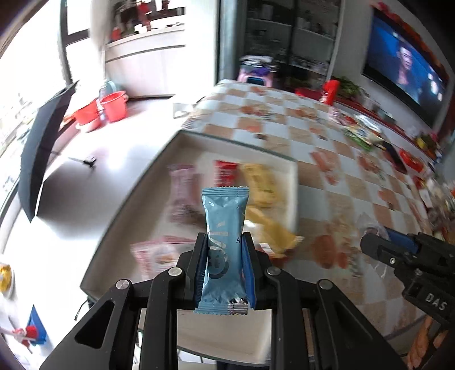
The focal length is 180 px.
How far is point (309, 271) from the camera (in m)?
0.191
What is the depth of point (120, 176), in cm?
103.4
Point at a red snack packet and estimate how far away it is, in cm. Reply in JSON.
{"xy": [225, 170], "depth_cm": 26.0}
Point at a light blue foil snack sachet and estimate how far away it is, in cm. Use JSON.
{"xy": [225, 204], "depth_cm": 12.4}
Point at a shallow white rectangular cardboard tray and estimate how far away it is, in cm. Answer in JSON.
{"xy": [236, 338], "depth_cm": 13.9}
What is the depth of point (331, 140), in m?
0.381
